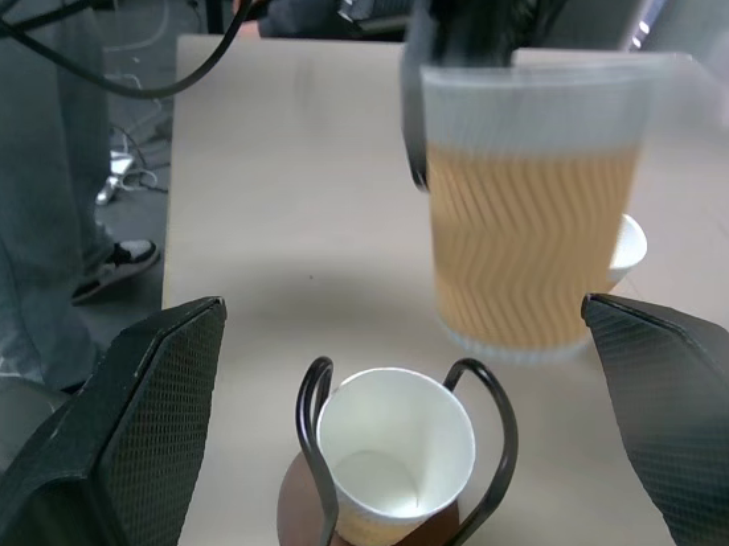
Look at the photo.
which farther the surface at column 725, row 357 vs the surface at column 500, row 225 = surface at column 500, row 225
the surface at column 69, row 275 or the surface at column 607, row 354 farther away = surface at column 69, row 275
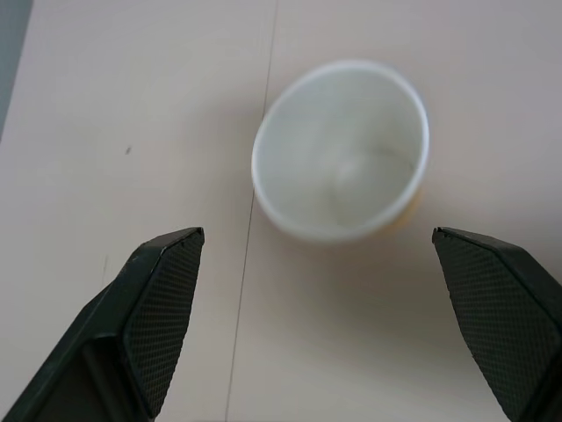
which farther the surface at column 451, row 217 vs the surface at column 257, row 28 = surface at column 257, row 28
the surface at column 541, row 367 or the surface at column 249, row 352 farther away = surface at column 249, row 352
